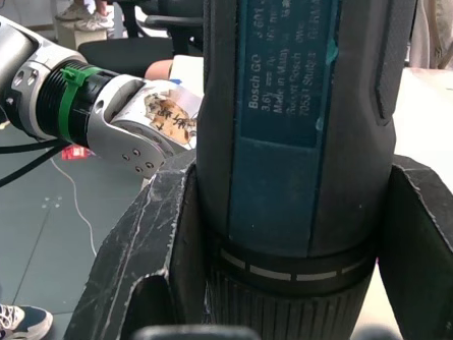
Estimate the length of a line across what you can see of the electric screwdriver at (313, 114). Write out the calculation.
Real size ≈ 3.2 cm
Edges: (201, 110), (391, 117)
Apparent size = √((391 - 201)² + (117 - 110)²) = 190 px
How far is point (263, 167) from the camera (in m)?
0.066
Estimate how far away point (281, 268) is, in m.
0.072
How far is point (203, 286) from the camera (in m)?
0.073
